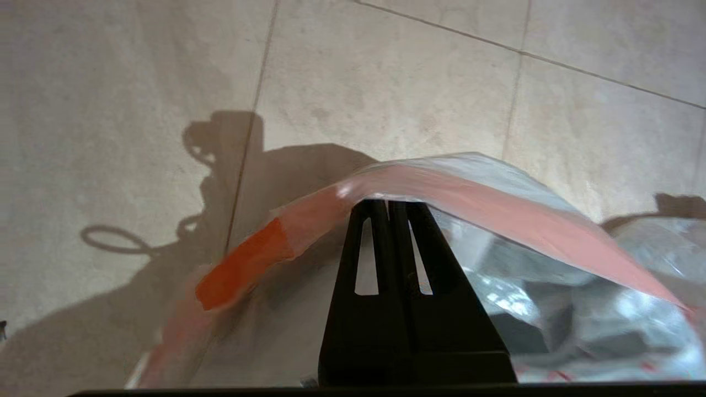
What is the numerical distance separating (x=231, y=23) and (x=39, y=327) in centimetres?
37.0

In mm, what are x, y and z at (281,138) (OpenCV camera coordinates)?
(-81, -74, 407)

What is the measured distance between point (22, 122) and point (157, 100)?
12.9cm

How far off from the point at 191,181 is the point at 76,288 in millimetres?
155

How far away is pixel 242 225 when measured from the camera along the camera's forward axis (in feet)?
1.30

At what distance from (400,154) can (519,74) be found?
0.18 meters

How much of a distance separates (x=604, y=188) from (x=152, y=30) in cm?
56.5

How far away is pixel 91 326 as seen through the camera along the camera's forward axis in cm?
36.5

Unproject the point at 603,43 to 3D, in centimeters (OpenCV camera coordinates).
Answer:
(32.0, -20.4, 45.3)

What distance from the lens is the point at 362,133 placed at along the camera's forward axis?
1.395 ft

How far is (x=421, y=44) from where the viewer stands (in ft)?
1.40

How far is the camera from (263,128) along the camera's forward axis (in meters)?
0.40

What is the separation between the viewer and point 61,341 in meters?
0.36

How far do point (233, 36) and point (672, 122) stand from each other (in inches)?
22.01

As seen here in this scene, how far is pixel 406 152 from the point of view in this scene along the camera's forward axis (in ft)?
1.43

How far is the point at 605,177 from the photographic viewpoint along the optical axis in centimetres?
45.4

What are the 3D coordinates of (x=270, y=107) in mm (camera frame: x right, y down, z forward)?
(-92, -109, 404)

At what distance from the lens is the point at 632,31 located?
45.7 cm
